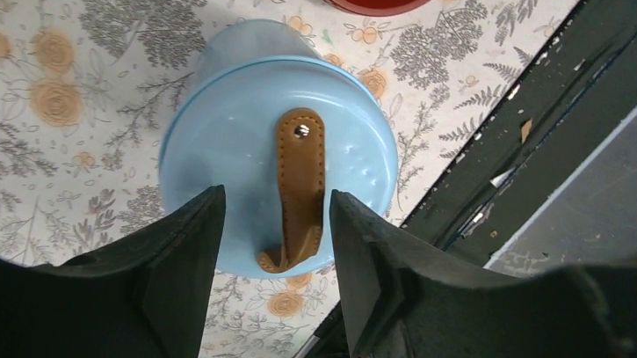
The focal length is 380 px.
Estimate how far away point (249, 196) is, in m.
0.152
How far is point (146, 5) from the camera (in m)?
0.275
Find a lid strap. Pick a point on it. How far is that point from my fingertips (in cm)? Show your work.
Where the fingertips would meet: at (273, 198), depth ≈ 14.9 cm
Lid strap: at (302, 190), depth ≈ 14.2 cm
Forward = object depth − fingertip depth = 14.2 − 14.9 = -0.7 cm
Right of the fingertips ≈ 1.1 cm
Down from the fingertips ≈ -0.4 cm
Straight-line distance = √(forward² + right² + down²) = √((-0.7)² + 1.1² + (-0.4)²) = 1.4 cm
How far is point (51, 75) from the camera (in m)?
0.288
